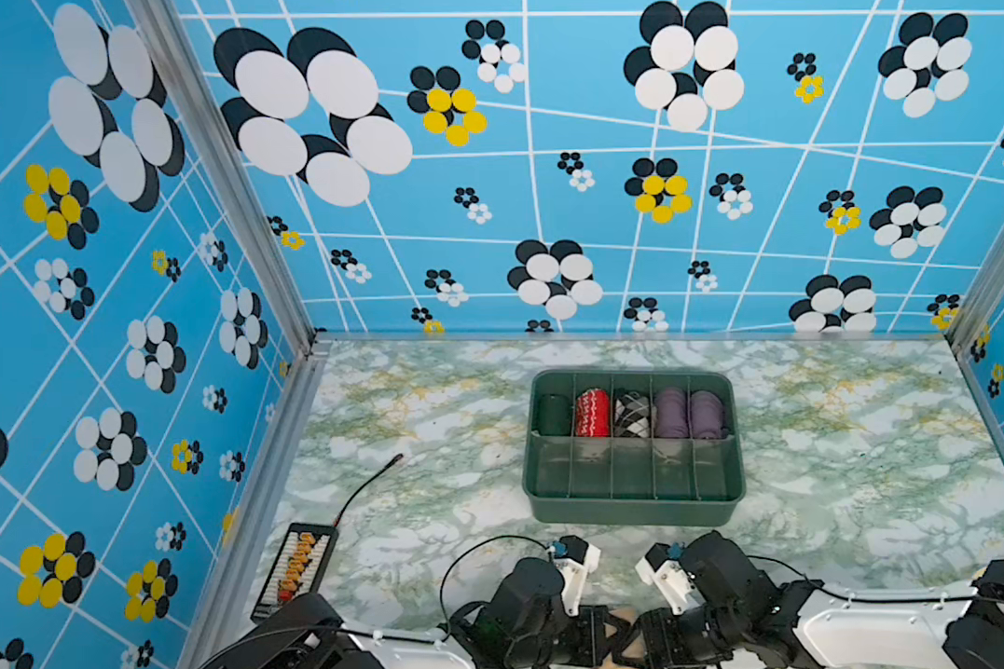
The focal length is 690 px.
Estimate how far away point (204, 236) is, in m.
0.974
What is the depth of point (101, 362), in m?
0.769
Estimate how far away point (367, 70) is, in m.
0.911
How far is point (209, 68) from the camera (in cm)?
89.9
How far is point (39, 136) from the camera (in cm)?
68.0
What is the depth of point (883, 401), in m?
1.135
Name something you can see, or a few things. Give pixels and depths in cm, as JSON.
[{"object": "dark purple rolled sock", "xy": [706, 406], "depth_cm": 104.6}, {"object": "black white argyle rolled sock", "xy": [631, 408], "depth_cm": 104.4}, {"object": "red rolled sock", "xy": [594, 406], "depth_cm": 104.9}, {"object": "dark green rolled sock", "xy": [555, 412], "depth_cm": 105.0}]
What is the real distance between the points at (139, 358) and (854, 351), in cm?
108.0
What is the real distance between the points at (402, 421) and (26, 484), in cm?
50.6
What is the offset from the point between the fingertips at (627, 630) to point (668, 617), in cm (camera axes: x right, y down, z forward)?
4.3, -4.1, -7.7
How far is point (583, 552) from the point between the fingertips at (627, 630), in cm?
12.3
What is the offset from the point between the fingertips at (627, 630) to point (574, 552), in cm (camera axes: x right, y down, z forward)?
-6.6, -10.7, -3.6
